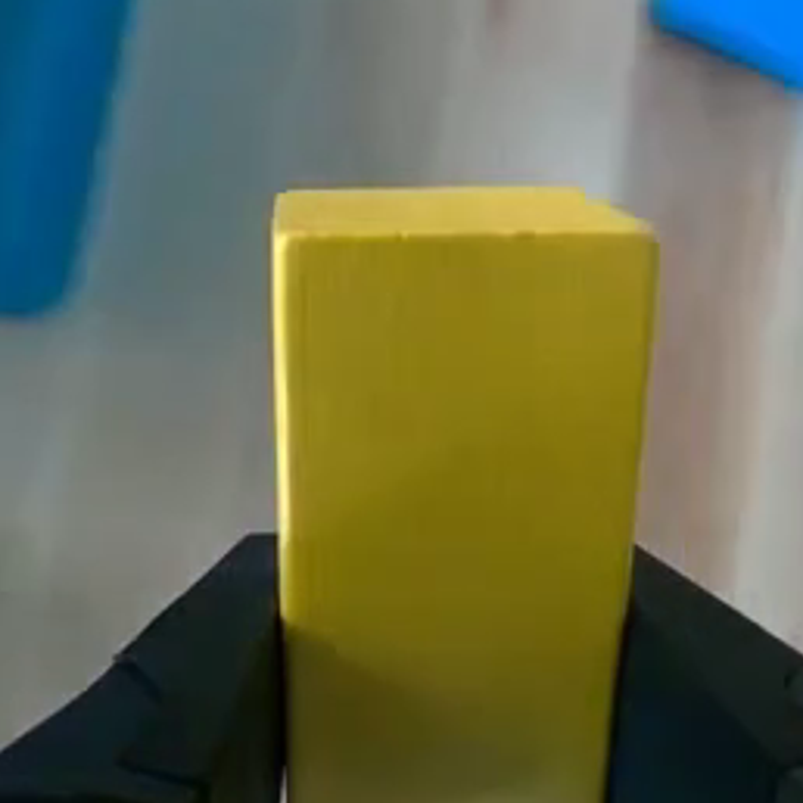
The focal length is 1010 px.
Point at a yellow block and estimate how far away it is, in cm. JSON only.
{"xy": [465, 297], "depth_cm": 7.7}
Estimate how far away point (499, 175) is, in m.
0.28
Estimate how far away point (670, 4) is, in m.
0.27
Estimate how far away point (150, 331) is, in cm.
27.6
